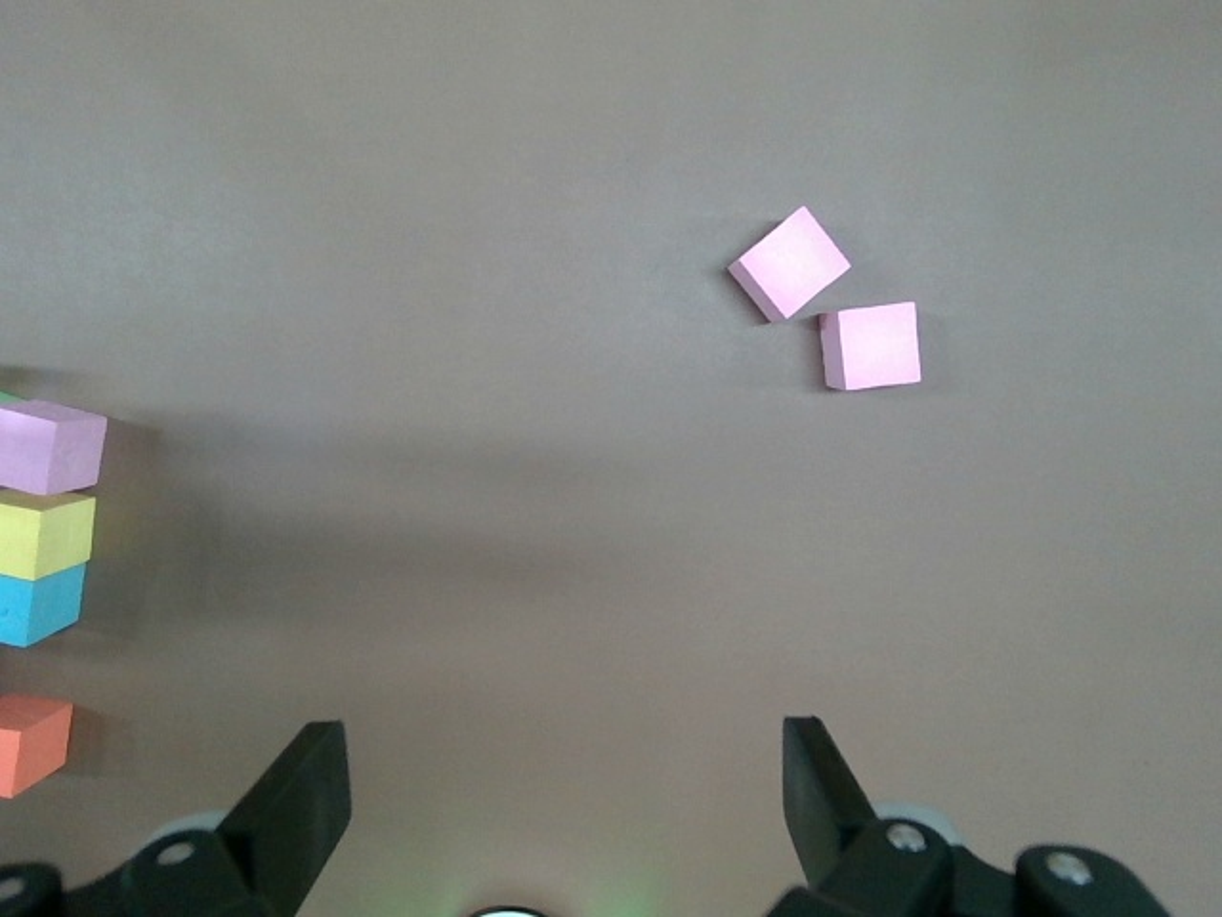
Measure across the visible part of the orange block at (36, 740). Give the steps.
Real size ≈ 7.2 cm
Edge pixels: (36, 698), (36, 782)
Apparent size = 782 - 698 = 84 px
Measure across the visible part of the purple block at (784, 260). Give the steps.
Real size ≈ 5.6 cm
Edge pixels: (766, 237), (813, 295)
Apparent size = sqrt((813 - 766)^2 + (295 - 237)^2) = 75 px
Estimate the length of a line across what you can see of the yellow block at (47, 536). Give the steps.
Real size ≈ 6.5 cm
Edge pixels: (47, 497), (47, 574)
Apparent size = 574 - 497 = 77 px
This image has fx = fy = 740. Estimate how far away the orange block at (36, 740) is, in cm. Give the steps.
Depth = focal length * real size / apparent size = 740 * 7.2 / 84 = 63.4 cm
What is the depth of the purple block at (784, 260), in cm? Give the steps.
Depth = focal length * real size / apparent size = 740 * 5.6 / 75 = 55.3 cm
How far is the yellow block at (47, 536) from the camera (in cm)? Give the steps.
Depth = focal length * real size / apparent size = 740 * 6.5 / 77 = 62.5 cm
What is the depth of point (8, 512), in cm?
59.1
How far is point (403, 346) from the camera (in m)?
0.630
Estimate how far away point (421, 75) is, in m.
0.598
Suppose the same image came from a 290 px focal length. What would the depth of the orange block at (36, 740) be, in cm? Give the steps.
Depth = focal length * real size / apparent size = 290 * 7.2 / 84 = 24.9 cm
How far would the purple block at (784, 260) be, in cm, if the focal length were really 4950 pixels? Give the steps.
Depth = focal length * real size / apparent size = 4950 * 5.6 / 75 = 369.6 cm
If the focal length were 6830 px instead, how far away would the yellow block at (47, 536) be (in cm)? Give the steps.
Depth = focal length * real size / apparent size = 6830 * 6.5 / 77 = 576.6 cm
